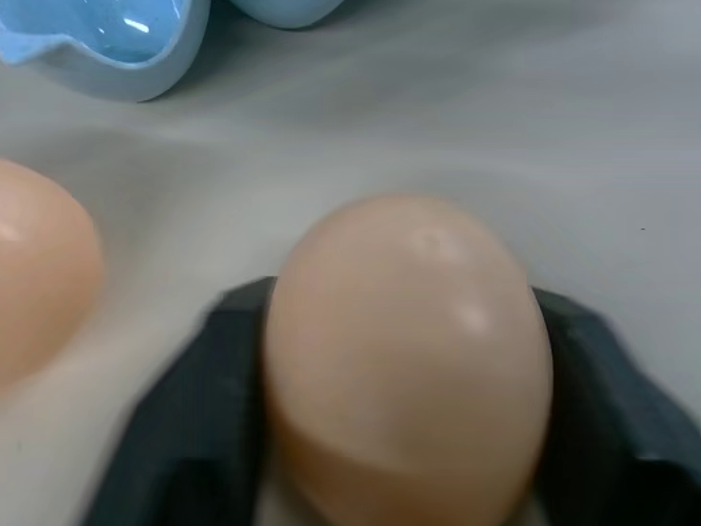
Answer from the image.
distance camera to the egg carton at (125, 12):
12.9cm
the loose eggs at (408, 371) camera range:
6.6cm
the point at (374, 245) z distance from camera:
7.5cm
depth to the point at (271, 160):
12.1cm
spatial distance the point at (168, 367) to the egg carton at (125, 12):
10.1cm
